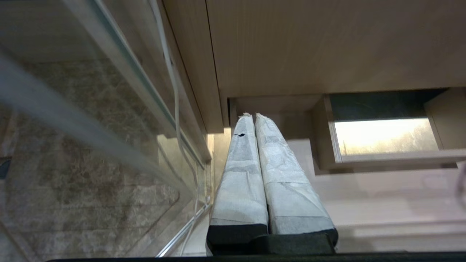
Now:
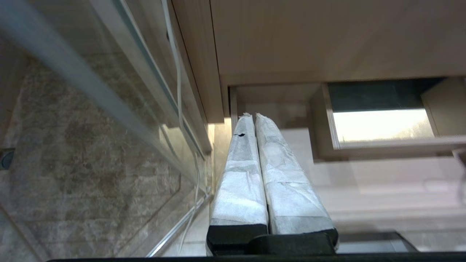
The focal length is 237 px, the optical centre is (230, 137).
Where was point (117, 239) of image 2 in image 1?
[116, 250]
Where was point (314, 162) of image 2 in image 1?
[316, 174]
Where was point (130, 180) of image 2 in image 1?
[128, 190]
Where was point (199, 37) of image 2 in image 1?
[197, 53]
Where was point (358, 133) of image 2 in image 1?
[360, 143]
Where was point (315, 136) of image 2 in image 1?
[316, 147]
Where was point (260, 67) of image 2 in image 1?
[260, 81]
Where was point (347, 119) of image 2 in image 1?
[349, 128]
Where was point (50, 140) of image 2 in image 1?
[47, 149]
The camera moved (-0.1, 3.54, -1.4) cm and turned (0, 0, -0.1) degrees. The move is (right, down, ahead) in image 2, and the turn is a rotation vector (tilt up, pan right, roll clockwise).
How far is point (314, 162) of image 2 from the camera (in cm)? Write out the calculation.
Match in image 1: (316, 174)
Lens distortion: small
Corrected for the turn = (316, 174) rotated by (0, 0, 0.1) degrees = (316, 174)
Shift in y = 174 - 162 = 12 px
Pixels from centre = 174 - 137 = 37 px
Depth = (focal length * move down - pixels from centre * move ahead) / shift = (237 * 3.54 - 37 * (-1.4)) / 12 = (838.98 - (-51.8)) / 12 = 890.78 / 12 = 74.2 cm
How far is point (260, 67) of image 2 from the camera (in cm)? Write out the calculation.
Match in image 1: (260, 81)
Lens distortion: small
Corrected for the turn = (260, 81) rotated by (0, 0, 0.1) degrees = (260, 81)
Shift in y = 81 - 67 = 14 px
Pixels from centre = 81 - 137 = -56 px
Depth = (focal length * move down - pixels from centre * move ahead) / shift = (237 * 3.54 - (-56) * (-1.4)) / 14 = (838.98 - 78.4) / 14 = 760.58 / 14 = 54.3 cm
